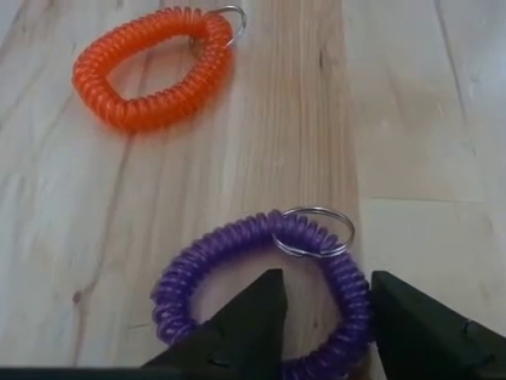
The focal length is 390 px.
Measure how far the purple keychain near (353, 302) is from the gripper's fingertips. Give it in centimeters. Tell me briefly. Roughly 1.8 cm.
